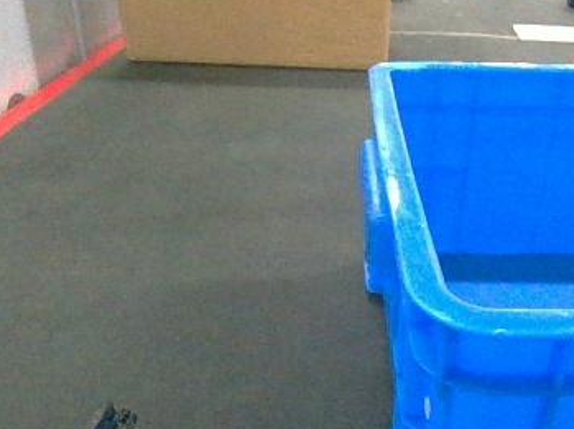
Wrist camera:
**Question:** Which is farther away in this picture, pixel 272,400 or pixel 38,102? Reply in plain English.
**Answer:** My answer is pixel 38,102.

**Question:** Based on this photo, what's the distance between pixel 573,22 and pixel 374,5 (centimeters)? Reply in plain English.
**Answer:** Estimated: 76.9 cm.

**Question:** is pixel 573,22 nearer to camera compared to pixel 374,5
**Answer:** no

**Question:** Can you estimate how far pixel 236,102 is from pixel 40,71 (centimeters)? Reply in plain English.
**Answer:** Best guess: 32.7 cm.

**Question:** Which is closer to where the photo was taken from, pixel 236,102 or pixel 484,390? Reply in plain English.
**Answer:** Pretty sure it's pixel 484,390.

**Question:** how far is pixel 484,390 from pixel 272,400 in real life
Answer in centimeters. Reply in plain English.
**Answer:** Roughly 22.1 cm in a straight line.

